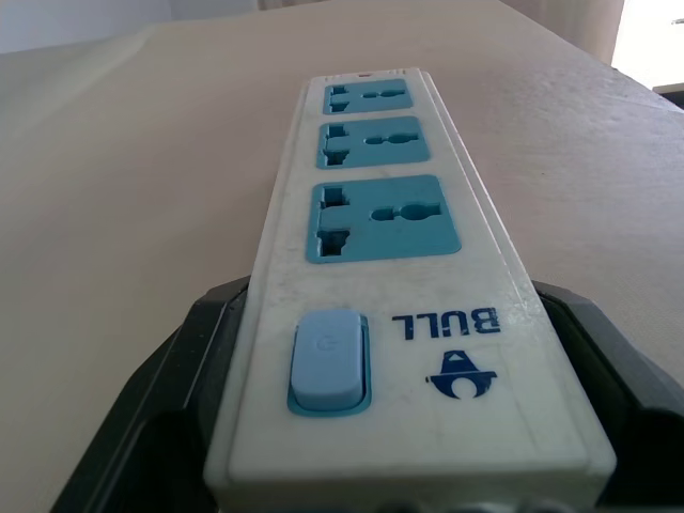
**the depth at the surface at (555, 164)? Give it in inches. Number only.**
6.9

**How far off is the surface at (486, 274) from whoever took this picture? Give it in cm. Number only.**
7.9

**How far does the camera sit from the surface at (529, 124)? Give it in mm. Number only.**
204

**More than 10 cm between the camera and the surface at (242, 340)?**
no

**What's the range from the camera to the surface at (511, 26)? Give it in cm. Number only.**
33.0

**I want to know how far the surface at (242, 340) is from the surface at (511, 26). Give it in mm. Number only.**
359

